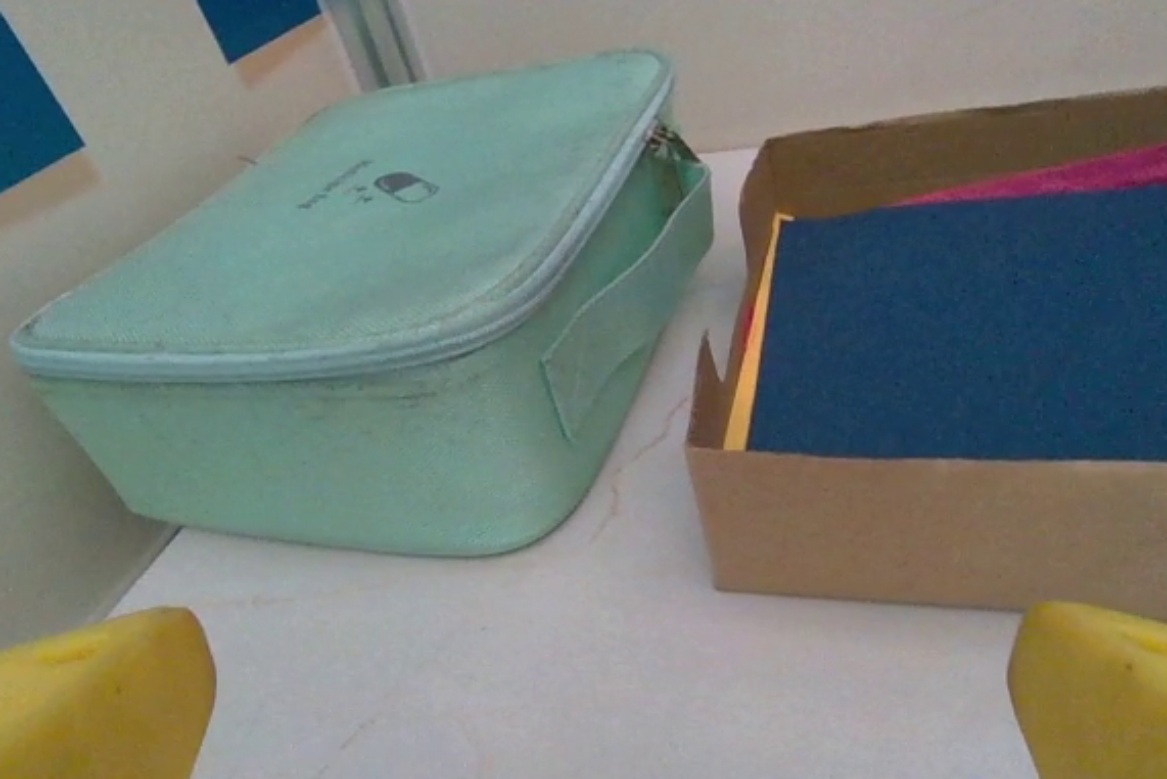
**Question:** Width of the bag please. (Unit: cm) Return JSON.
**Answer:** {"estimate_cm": 26.8}

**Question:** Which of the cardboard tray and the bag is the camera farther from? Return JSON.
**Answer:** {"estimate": "bag"}

